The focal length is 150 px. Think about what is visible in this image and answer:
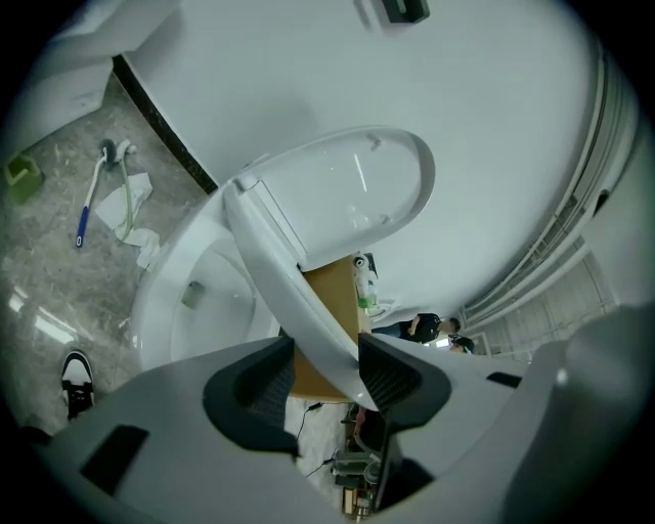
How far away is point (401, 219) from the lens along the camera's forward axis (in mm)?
507

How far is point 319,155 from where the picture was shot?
34.4 cm

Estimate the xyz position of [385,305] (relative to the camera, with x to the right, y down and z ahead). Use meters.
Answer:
(0.498, 0.370, 1.236)

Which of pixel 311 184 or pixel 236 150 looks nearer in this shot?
pixel 311 184

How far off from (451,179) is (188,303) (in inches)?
48.59

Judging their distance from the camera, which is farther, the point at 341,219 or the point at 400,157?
the point at 341,219

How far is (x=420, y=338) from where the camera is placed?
1.909m

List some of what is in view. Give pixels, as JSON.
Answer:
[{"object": "toilet seat", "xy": [281, 271]}]

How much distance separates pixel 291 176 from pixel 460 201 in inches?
35.42

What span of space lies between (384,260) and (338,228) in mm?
698

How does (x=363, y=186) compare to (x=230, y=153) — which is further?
(x=230, y=153)

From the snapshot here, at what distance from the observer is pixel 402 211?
49.5cm

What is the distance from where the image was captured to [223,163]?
1.819ft

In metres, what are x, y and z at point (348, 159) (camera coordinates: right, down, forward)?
(0.058, -0.270, 0.360)

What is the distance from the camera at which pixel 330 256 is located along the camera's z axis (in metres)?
0.562

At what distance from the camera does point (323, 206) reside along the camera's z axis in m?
0.456

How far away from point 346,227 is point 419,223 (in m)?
0.578

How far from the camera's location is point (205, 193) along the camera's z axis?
2.132 ft
